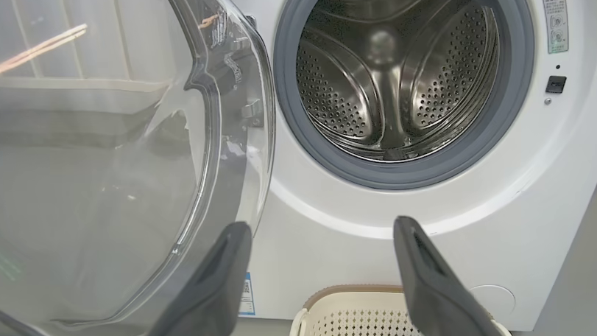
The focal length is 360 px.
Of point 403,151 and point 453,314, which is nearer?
point 453,314

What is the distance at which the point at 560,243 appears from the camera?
51.0 cm

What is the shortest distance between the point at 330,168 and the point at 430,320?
0.447 metres

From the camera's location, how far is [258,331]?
0.653 metres

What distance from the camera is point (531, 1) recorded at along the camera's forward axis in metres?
0.392

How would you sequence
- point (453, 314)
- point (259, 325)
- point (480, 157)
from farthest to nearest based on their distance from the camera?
1. point (259, 325)
2. point (480, 157)
3. point (453, 314)

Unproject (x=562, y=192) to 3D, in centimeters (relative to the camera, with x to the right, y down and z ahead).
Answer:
(36.7, 3.5, 47.4)

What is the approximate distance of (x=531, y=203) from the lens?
486mm

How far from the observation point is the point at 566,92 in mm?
430

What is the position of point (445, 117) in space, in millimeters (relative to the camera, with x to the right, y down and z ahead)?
(209, -71, 503)

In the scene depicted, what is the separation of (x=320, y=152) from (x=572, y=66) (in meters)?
0.339

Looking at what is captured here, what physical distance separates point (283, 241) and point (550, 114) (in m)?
0.416

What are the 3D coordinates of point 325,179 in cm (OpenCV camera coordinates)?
(3.9, 1.8, 53.0)

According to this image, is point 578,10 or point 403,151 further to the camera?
point 403,151

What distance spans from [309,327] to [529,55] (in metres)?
0.472

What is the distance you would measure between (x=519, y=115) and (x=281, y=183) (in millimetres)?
339

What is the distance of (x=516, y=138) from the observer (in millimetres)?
468

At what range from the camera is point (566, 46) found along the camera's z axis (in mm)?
406

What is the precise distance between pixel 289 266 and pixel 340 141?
0.219 m

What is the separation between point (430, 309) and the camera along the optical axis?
0.077 meters

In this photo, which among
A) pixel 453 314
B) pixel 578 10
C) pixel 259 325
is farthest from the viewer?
pixel 259 325

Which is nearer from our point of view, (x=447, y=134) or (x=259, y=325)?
(x=447, y=134)

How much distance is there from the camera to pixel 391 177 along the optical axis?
51.9 cm
